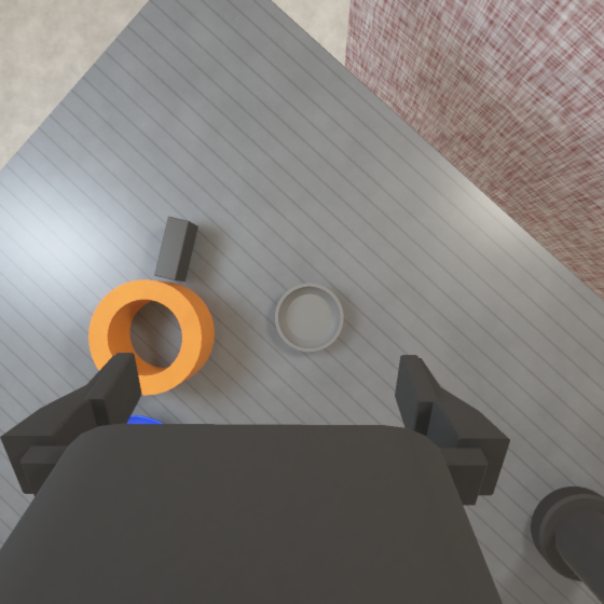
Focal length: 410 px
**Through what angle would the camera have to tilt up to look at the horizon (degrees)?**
87

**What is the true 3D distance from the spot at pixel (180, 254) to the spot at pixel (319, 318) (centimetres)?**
16.0

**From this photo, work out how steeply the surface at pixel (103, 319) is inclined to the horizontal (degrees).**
0

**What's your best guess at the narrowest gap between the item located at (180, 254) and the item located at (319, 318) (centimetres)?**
10.6

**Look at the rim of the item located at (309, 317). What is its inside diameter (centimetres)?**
6.6

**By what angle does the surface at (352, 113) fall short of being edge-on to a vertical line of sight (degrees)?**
90

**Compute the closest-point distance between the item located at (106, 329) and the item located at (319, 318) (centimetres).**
6.9

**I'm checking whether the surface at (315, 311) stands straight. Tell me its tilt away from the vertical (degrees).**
90

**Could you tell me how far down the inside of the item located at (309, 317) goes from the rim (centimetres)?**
1.0

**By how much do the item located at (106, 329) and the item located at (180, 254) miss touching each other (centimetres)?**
0.4

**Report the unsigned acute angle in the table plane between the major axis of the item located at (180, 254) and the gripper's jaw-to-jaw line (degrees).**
77

